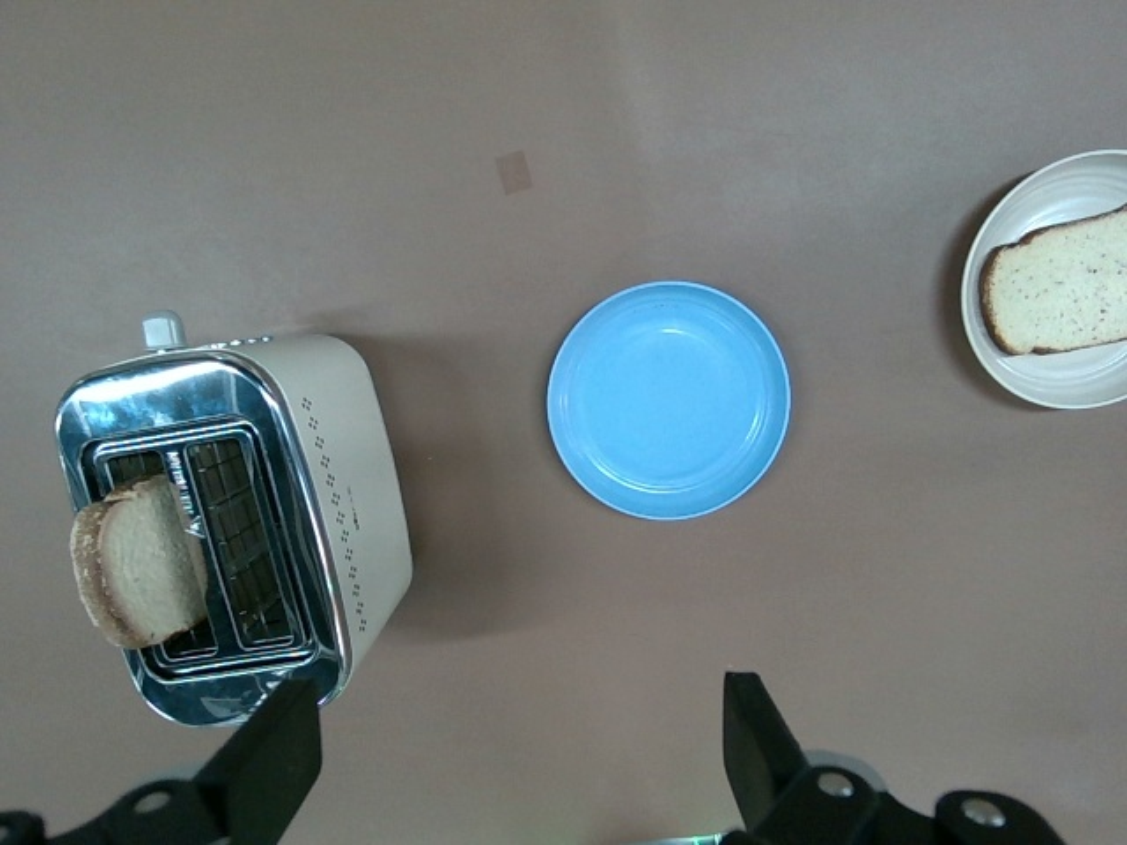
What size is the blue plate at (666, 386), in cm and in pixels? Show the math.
Real size ≈ 19.9 cm
Opposite edges: (548, 400), (789, 400)
Apparent size = 789 − 548 = 241 px
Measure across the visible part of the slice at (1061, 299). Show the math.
Real size ≈ 9.9 cm
Opposite edges: (1048, 228), (1071, 349)
Apparent size = √((1071 − 1048)² + (349 − 228)²) = 123 px
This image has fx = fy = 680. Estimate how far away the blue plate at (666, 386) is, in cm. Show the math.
Distance = focal length × real size ÷ apparent size = 680 × 19.9 ÷ 241 = 56.1 cm
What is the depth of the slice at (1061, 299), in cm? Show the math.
Distance = focal length × real size ÷ apparent size = 680 × 9.9 ÷ 123 = 54.7 cm
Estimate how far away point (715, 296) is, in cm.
54.5
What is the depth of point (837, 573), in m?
0.611
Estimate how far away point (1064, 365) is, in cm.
55.8
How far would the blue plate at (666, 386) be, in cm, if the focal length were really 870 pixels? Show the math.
Distance = focal length × real size ÷ apparent size = 870 × 19.9 ÷ 241 = 71.8 cm
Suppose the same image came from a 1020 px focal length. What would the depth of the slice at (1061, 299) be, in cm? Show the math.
Distance = focal length × real size ÷ apparent size = 1020 × 9.9 ÷ 123 = 82.1 cm
